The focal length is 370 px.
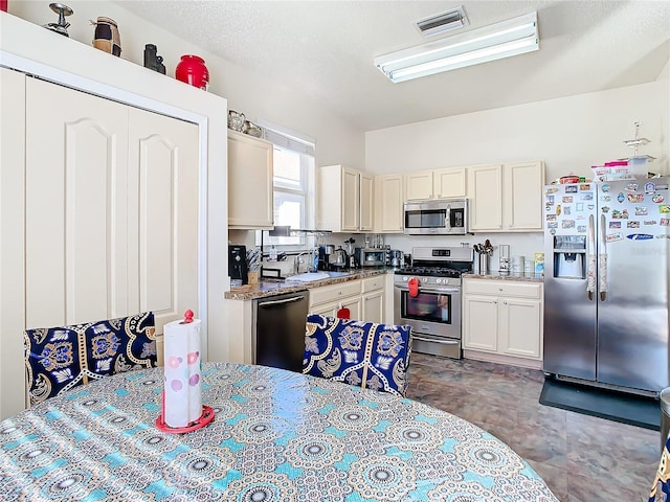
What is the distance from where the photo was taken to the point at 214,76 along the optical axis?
10.0ft

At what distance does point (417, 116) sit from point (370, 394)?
161 inches

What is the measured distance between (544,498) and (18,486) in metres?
1.06

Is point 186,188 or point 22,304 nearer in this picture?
point 22,304

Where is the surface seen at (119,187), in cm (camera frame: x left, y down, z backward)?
(118, -35, -205)

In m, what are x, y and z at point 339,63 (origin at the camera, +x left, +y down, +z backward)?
(-0.04, -1.58, -3.16)

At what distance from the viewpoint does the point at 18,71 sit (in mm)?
1667

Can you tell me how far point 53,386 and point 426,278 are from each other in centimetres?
344

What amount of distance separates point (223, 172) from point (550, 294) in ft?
9.77

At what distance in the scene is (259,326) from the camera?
263cm

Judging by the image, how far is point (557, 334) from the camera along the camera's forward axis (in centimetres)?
337

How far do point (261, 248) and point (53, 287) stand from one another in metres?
1.78

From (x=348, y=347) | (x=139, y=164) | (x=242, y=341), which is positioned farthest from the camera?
(x=242, y=341)

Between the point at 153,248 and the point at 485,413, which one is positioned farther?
the point at 485,413

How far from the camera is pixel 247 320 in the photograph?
259cm

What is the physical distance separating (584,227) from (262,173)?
109 inches

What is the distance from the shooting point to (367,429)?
1.02 metres

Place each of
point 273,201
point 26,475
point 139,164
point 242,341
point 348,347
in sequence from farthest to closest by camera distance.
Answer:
point 273,201 > point 242,341 > point 139,164 > point 348,347 > point 26,475

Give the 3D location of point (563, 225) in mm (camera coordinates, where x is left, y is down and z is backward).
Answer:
(-2015, -226, -3301)

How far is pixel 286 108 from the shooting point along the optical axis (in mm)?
3799

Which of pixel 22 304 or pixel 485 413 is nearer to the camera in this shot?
pixel 22 304

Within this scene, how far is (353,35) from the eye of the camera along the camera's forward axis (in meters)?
2.70

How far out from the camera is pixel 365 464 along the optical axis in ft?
2.80
